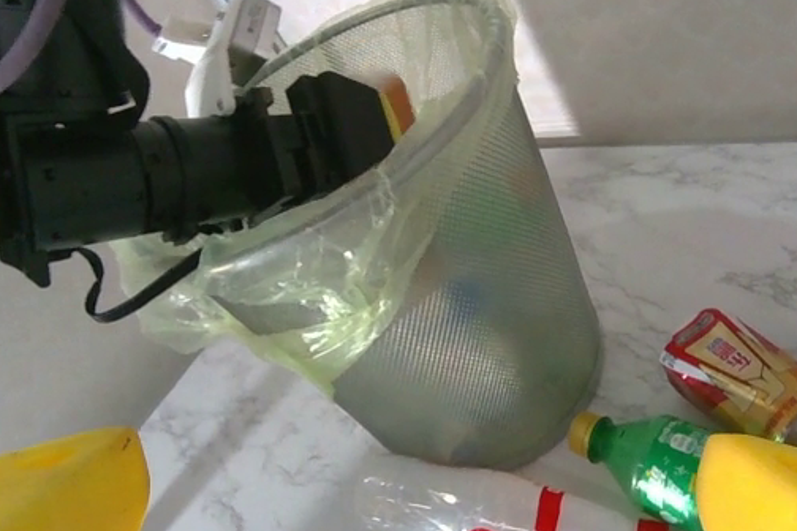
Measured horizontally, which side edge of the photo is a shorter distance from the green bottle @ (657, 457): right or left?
right
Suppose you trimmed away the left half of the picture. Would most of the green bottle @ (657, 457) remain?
yes
